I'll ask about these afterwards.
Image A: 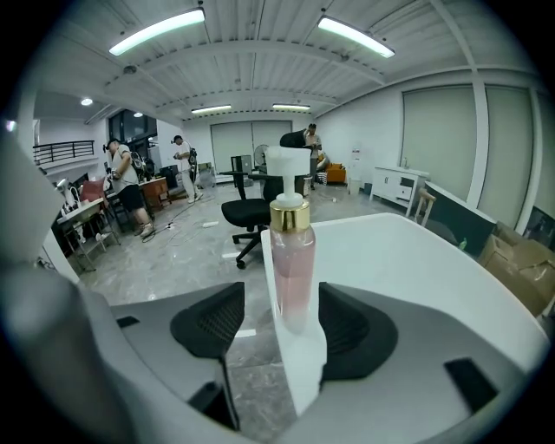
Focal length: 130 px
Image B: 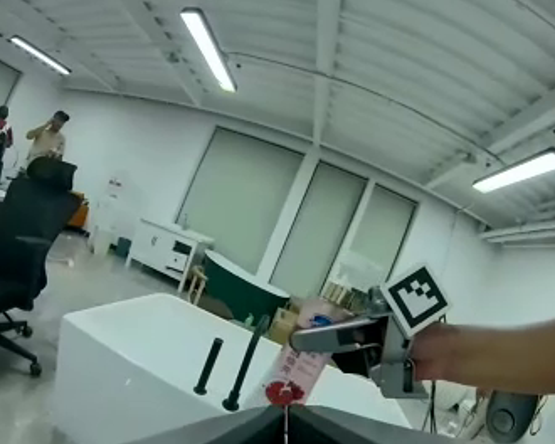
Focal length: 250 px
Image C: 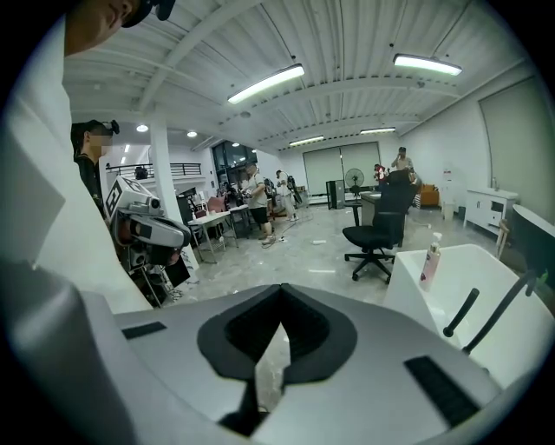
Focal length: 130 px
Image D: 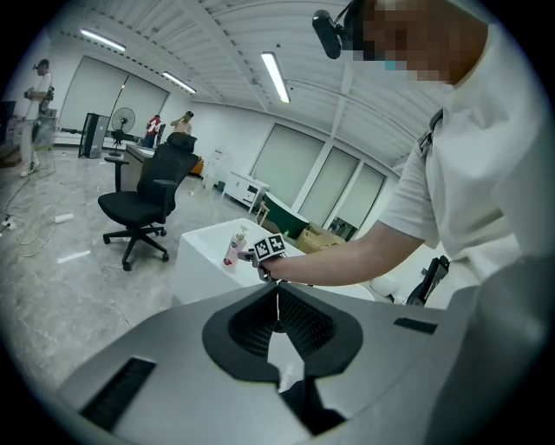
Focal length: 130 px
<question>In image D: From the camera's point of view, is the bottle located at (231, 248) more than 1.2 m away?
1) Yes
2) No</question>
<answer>2</answer>
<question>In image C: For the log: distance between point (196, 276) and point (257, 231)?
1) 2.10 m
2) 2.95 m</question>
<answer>1</answer>
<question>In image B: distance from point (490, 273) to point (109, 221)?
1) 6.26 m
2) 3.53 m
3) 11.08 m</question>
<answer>1</answer>
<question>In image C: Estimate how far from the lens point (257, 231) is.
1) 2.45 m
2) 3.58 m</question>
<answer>2</answer>
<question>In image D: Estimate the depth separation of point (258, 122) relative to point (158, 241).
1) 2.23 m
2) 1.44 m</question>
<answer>1</answer>
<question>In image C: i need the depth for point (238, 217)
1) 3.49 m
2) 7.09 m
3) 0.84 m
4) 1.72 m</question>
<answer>1</answer>
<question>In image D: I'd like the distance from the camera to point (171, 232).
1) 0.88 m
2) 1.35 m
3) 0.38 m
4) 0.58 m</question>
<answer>2</answer>
